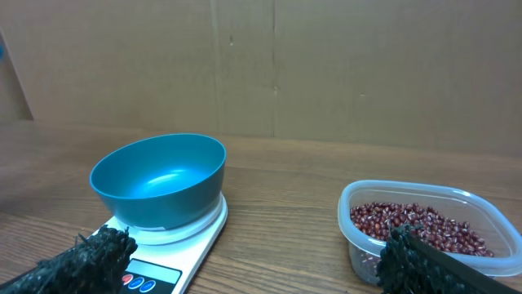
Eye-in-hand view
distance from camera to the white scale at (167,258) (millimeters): 298
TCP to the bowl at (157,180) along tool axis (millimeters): 275
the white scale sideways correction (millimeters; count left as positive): +104
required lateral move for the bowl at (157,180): left
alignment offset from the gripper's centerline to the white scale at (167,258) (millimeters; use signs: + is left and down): [+104, +168]
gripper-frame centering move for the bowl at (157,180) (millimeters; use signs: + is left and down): [+158, +146]
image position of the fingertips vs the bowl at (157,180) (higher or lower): lower
